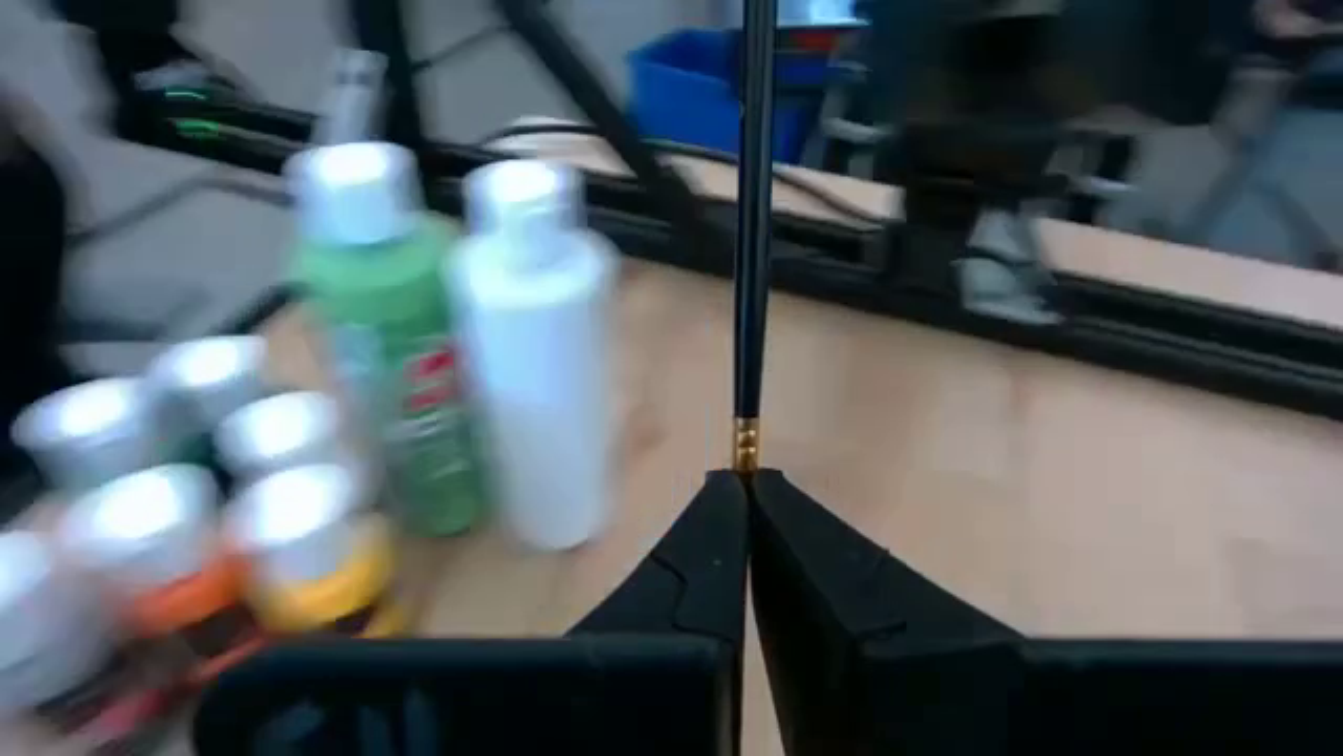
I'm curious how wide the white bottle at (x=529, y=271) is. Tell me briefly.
Looks like 0.046 m.
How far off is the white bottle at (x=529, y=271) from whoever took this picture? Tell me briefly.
Close to 0.205 m.
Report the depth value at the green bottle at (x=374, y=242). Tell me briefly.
Maybe 0.206 m.
